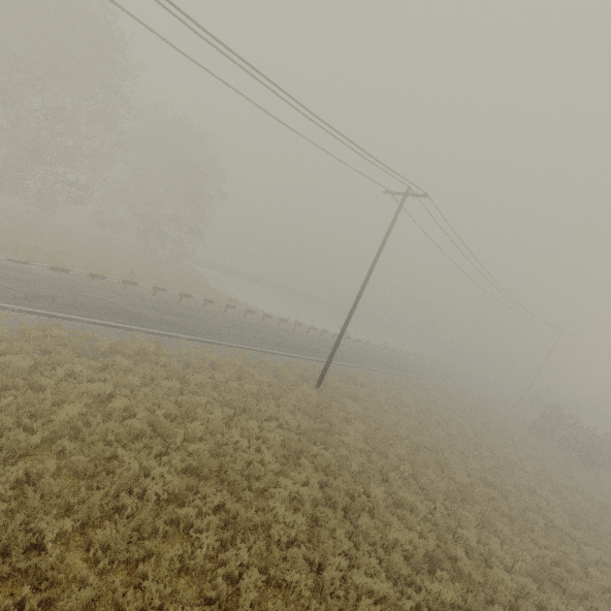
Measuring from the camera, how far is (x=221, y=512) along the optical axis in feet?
26.7

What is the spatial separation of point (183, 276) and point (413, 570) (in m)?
34.7

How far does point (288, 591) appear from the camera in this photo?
670cm

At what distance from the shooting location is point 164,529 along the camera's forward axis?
22.4ft

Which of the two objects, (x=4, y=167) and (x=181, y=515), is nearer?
(x=181, y=515)

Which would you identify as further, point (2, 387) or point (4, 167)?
point (4, 167)

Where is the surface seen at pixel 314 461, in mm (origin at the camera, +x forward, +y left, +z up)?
(11549, -297, -5539)

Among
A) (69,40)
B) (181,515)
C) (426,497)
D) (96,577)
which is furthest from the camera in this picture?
(69,40)

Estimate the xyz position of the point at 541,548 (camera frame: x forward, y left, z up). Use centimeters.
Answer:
(1271, -900, -933)

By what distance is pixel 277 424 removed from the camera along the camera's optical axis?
12.6m

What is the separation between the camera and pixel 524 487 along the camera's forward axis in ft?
54.9

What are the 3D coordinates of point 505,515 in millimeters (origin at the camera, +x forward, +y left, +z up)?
(13685, -8217, -8690)

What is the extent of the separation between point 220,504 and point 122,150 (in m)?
33.1

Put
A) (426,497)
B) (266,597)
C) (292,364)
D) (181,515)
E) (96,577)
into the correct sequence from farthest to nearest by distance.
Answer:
(292,364), (426,497), (181,515), (266,597), (96,577)

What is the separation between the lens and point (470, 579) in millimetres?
8988

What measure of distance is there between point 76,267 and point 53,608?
2231 centimetres

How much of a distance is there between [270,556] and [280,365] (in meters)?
12.9

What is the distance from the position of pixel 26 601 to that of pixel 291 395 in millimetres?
11957

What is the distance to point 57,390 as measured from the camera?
9397 millimetres

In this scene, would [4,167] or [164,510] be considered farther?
[4,167]

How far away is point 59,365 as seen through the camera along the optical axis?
434 inches
